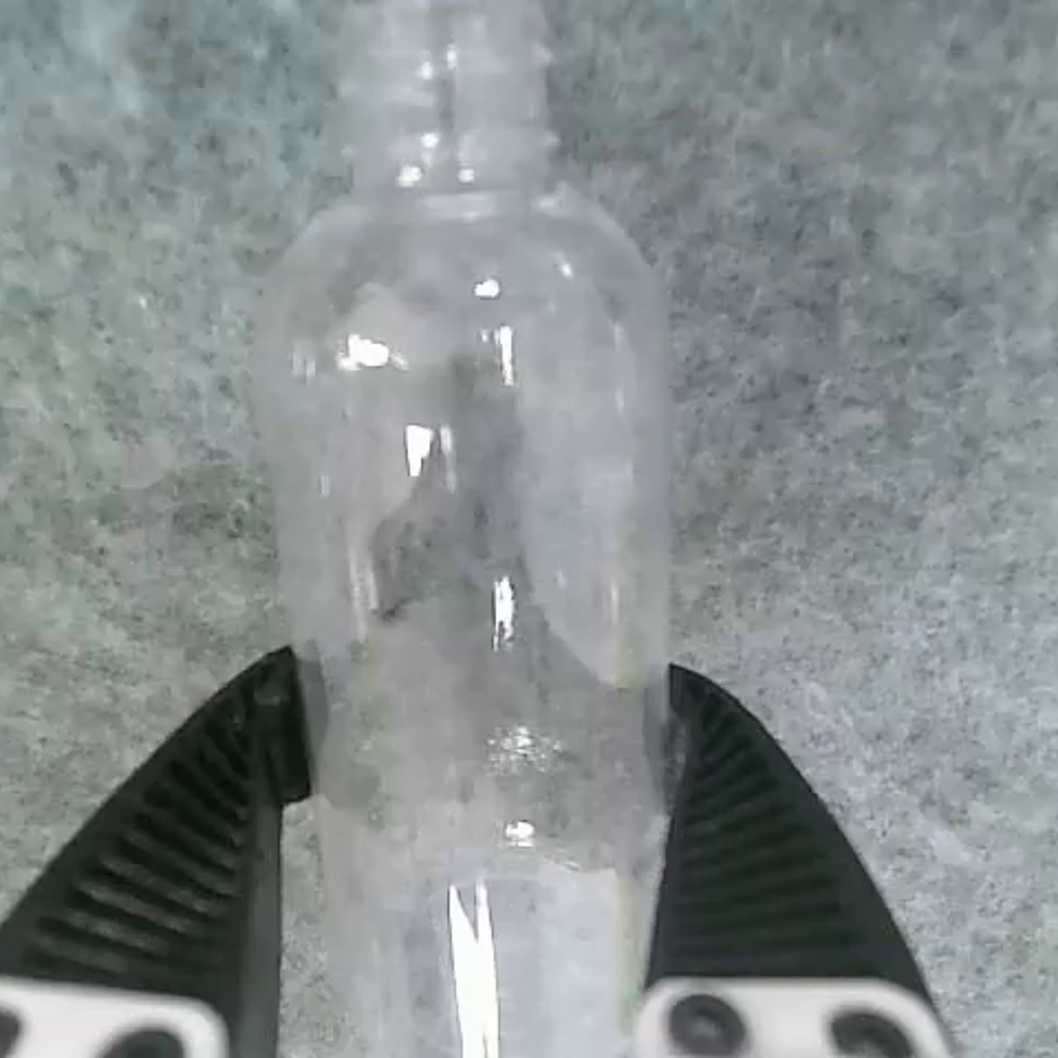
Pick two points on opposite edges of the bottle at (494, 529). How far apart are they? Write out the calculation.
Physical span: about 5.1 cm
Endpoints: (278, 529), (666, 529)
Span in the image = 666 - 278 = 388 px
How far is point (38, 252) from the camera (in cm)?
11.8
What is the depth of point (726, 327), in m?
0.13
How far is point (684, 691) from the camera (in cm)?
12.2
